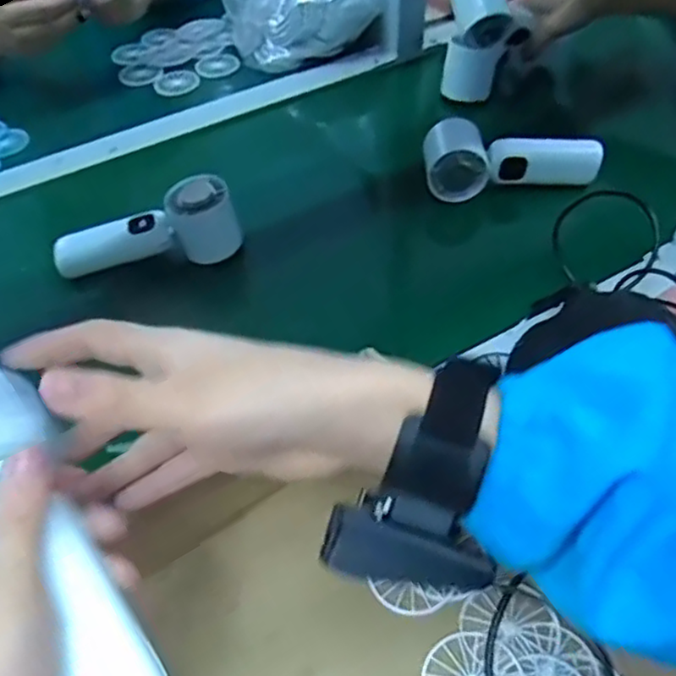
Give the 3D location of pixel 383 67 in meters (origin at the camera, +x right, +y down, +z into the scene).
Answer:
(0.054, -0.325, 0.838)

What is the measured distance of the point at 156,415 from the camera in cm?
25.3

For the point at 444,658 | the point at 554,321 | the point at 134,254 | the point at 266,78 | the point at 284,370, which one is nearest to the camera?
the point at 284,370

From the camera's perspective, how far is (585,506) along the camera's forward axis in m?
0.224

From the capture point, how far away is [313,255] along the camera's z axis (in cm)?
95.4

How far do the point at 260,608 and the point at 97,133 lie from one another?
1.818ft

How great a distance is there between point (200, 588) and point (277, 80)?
2.019 feet

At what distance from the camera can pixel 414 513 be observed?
0.272 metres

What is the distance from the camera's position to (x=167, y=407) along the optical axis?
254 mm

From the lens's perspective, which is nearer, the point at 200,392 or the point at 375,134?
the point at 200,392

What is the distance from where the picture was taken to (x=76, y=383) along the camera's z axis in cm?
23.8

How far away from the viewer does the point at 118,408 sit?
0.246 meters

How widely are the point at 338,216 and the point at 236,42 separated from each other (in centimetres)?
24.8

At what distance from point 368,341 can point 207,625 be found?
0.628 m

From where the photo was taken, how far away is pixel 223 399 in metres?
0.254

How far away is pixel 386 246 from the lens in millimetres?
935

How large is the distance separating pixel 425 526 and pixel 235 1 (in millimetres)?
760

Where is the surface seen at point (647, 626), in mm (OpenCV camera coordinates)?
(110, 103, 233)

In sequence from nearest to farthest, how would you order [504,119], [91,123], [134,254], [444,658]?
[444,658] → [134,254] → [91,123] → [504,119]

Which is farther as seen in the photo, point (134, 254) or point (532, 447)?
point (134, 254)

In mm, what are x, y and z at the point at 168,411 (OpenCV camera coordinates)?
(-66, 29, 254)

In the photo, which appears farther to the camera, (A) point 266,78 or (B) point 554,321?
(A) point 266,78

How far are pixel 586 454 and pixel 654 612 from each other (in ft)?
0.208
